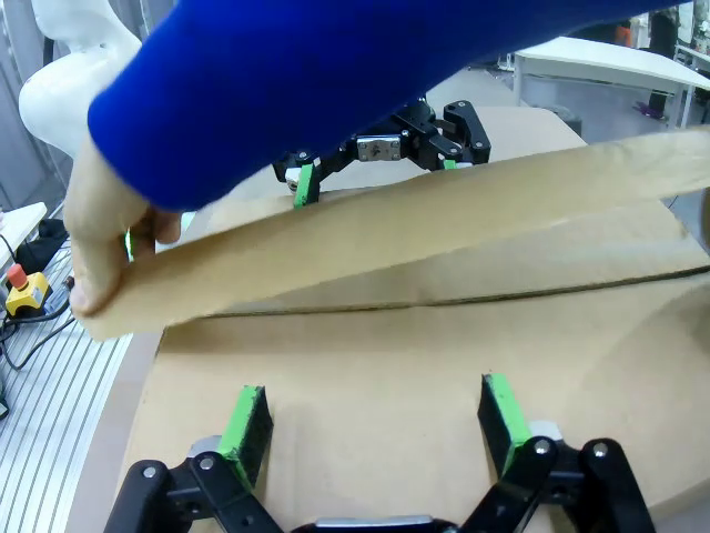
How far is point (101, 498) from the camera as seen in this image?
0.222 m

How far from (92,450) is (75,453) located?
0.684 feet

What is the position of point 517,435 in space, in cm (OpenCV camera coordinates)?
(4.5, 4.5, 10.0)

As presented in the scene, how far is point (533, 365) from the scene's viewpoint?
6.14 inches

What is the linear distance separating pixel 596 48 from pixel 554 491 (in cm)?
193.0

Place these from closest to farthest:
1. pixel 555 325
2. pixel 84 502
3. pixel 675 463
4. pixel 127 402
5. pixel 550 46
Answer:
1. pixel 675 463
2. pixel 555 325
3. pixel 84 502
4. pixel 127 402
5. pixel 550 46

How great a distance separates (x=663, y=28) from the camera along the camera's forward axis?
2617mm

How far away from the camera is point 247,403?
4.89 inches

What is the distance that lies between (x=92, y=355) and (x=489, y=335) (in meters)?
0.572

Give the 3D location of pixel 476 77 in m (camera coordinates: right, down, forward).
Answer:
(1.238, -2.009, 3.656)

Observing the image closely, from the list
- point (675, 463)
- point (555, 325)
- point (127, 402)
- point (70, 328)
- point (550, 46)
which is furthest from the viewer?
point (550, 46)

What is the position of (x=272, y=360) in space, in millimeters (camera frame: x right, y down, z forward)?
(-37, 39, 175)

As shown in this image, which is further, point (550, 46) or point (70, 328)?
point (550, 46)

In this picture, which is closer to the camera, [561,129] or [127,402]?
[127,402]

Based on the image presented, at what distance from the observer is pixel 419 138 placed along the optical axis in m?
0.271

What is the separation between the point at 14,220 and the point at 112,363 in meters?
0.542

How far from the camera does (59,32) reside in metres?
0.371

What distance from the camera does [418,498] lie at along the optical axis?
0.396 feet

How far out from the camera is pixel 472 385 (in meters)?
0.153

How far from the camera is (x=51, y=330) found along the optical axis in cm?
55.1

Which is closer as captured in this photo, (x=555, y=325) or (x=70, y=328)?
(x=555, y=325)

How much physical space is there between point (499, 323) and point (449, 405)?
5.0cm

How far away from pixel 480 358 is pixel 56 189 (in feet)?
11.529
